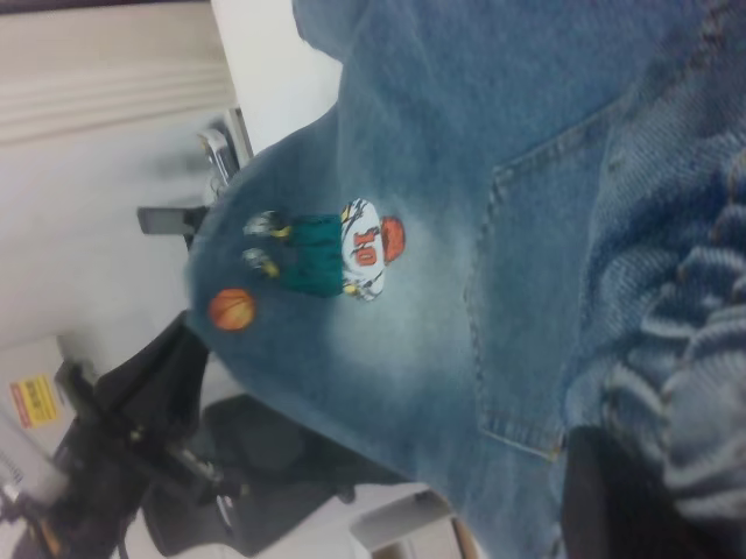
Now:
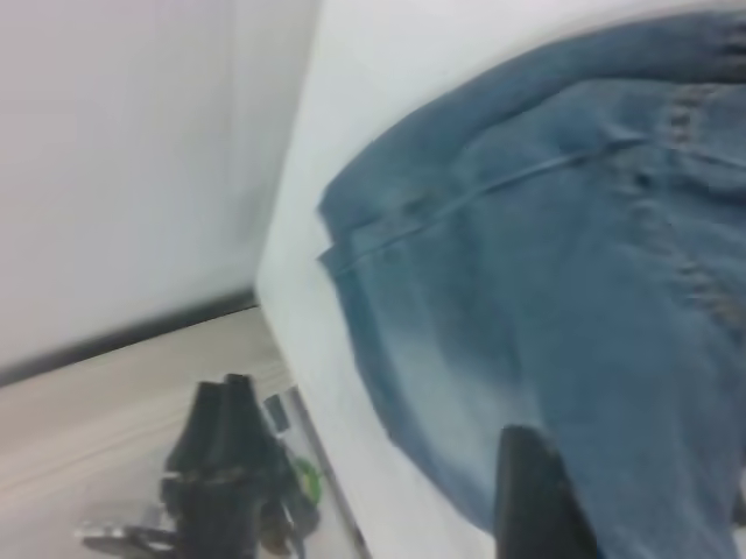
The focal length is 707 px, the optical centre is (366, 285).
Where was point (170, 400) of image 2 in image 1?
[101, 80]
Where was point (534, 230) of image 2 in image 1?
out of view
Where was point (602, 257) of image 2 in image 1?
out of view
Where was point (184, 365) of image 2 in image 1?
[120, 46]
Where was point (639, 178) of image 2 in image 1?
out of view
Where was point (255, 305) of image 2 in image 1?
out of view
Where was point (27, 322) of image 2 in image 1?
out of view
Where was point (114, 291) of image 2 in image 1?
out of view
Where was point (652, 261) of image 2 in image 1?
out of view
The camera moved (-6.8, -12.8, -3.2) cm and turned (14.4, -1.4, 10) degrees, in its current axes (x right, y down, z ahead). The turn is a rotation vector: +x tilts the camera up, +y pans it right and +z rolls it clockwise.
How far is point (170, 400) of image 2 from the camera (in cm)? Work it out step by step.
In image 1: (101, 80)
Lens distortion: small
Corrected for the turn = (101, 80) rotated by (-14.4, 1.4, -10) degrees = (113, 308)
Parallax in y = 308 - 400 = -92 px
Pixels from centre = 308 - 285 = 23 px
Depth = (focal length · move down - pixels from centre · move ahead) / parallax = (707 · (-12.8) - 23 · (-3.2)) / (-92) = (-9049.6 - (-73.6)) / (-92) = -8976 / (-92) = 97.6 cm
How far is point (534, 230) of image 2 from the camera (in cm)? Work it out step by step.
In image 1: out of view, so can't triangulate
Depth by eye ≈ 32.7 cm
